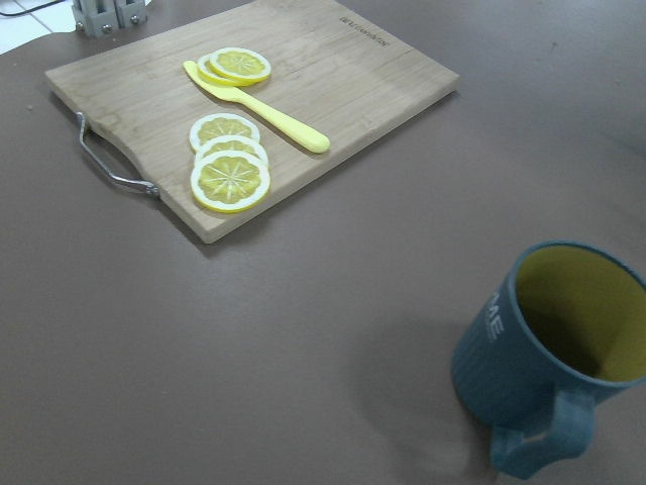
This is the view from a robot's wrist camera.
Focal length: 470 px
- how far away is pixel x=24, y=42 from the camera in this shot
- 46.0cm.
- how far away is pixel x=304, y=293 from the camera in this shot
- 32.9cm.
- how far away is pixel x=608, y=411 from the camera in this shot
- 30.2cm.
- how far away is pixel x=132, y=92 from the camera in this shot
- 41.3cm.
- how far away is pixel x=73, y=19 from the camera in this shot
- 51.4cm.
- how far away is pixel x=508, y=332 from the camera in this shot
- 23.4cm.
